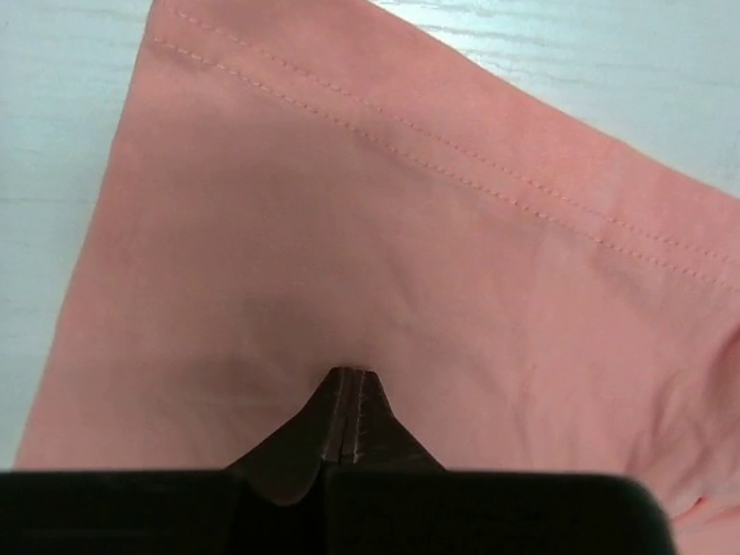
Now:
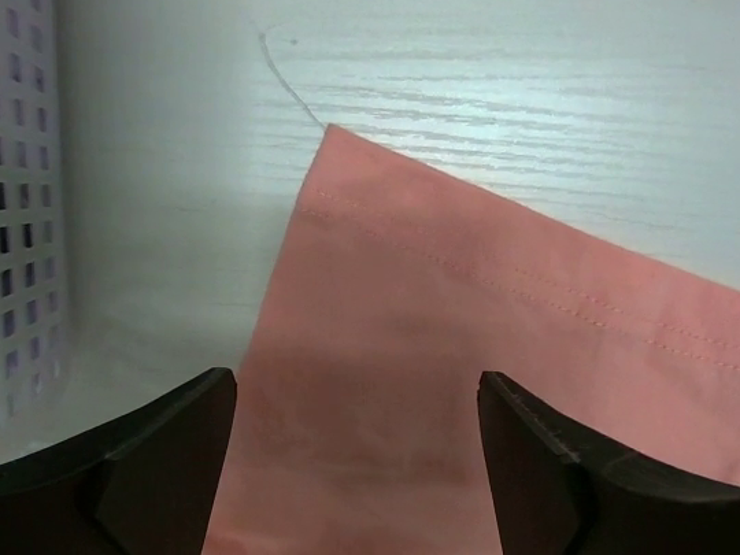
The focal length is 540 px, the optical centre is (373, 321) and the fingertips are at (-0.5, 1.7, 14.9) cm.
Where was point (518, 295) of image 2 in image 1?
[448, 177]
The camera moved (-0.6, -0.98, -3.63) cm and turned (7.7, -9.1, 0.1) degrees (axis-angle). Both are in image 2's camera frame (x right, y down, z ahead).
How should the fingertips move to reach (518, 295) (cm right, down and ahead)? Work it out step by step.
Same point in image 1: (448, 177)
Lens distortion: small
Corrected for the turn = (448, 177) rotated by (-7.7, 9.1, -0.1) degrees = (535, 249)
Shift in y = 249 - 295 = -46 px
Pixels from centre = 249 - 321 = -72 px
Depth = (focal length * move down - pixels from centre * move ahead) / shift = (540 * (-0.98) - (-72) * (-3.63)) / (-46) = (-529.2 - 261.36) / (-46) = -790.56 / (-46) = 17.2 cm
Right of the camera = (x - centre x) * depth / focal length = (518 - 373) * 17.2 / 540 = 4.6 cm
Down from the camera = (y - centre y) * depth / focal length = (295 - 321) * 17.2 / 540 = -0.8 cm
Offset = (right, down, depth) - fingertips = (4.6, -0.8, 17.2) - (-0.5, 1.7, 14.9) = (5.1, -2.5, 2.3) cm
Between the fingers? no
